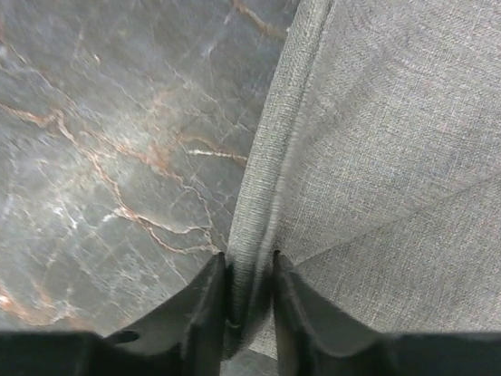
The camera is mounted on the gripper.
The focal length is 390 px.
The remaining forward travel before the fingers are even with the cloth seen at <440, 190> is 3 centimetres.
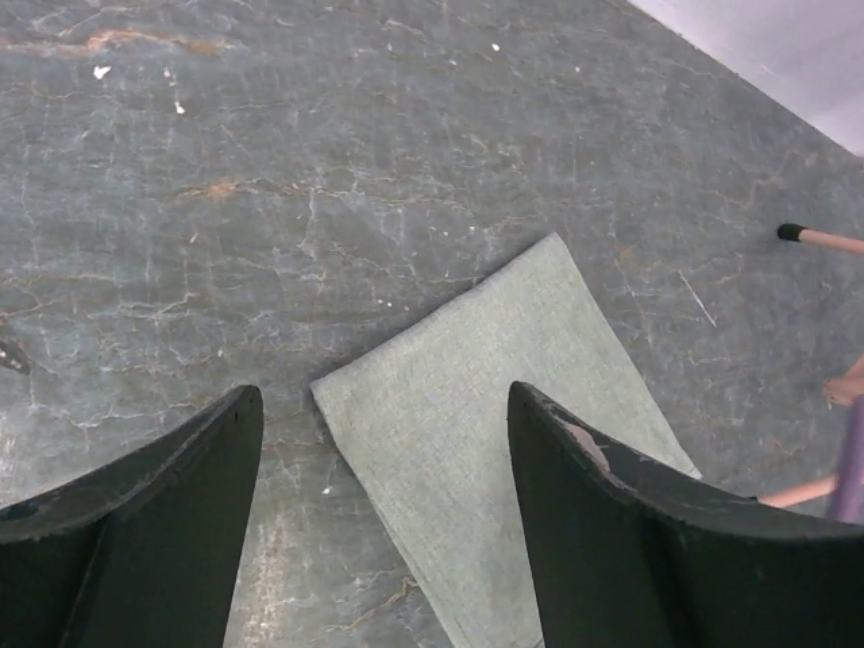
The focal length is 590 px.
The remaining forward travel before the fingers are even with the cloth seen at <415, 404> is 13 centimetres.
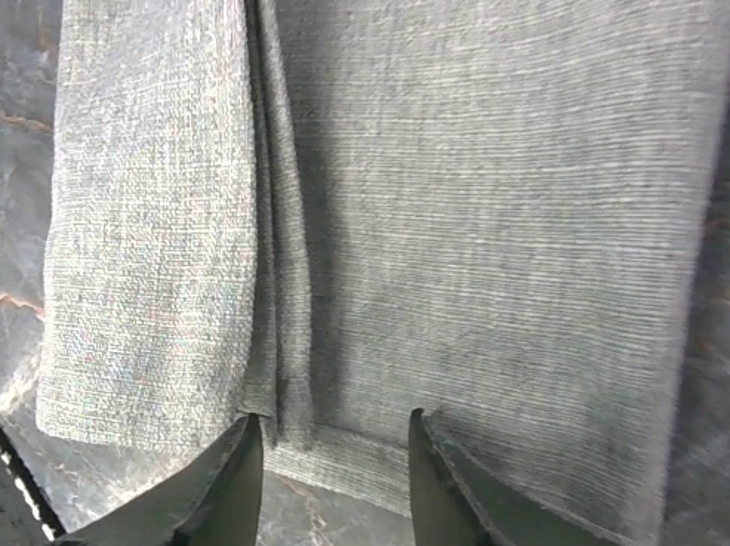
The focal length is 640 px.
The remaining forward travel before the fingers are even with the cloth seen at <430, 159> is 5 centimetres.
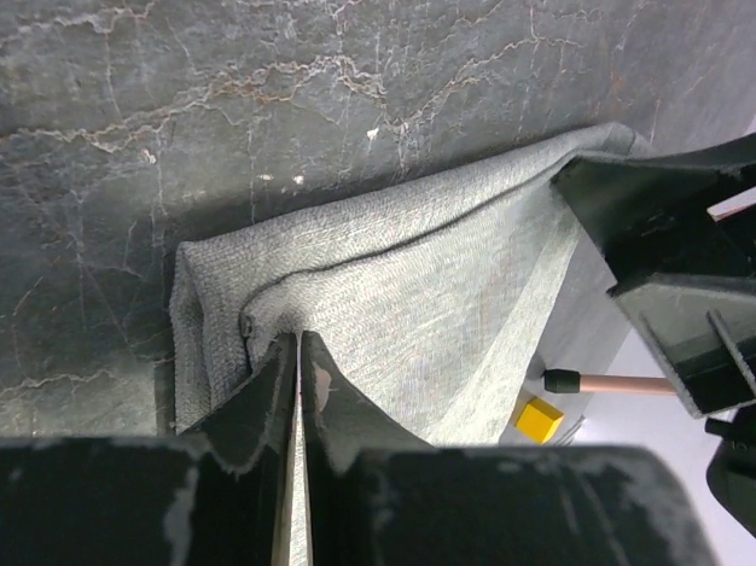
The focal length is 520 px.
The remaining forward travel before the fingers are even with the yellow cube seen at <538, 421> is 10 centimetres.
